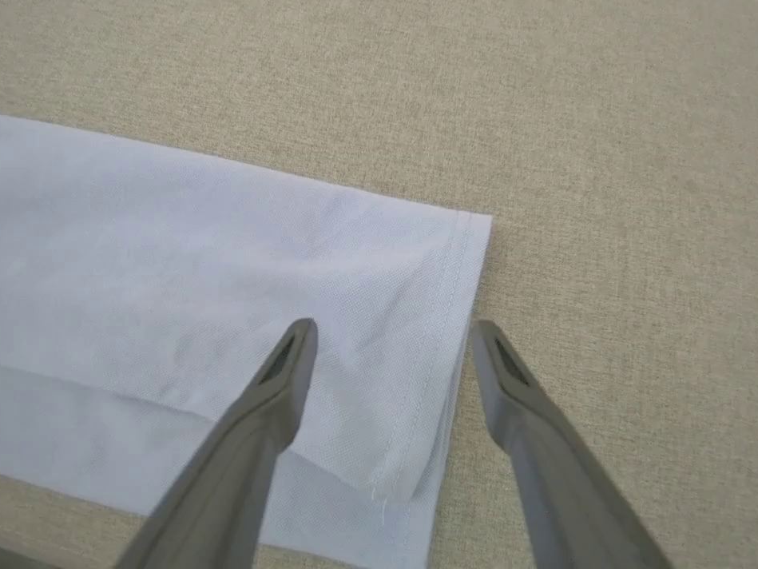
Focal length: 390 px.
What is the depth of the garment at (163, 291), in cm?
18.6
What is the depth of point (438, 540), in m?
0.174
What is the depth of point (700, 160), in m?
0.229
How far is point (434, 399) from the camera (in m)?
0.170
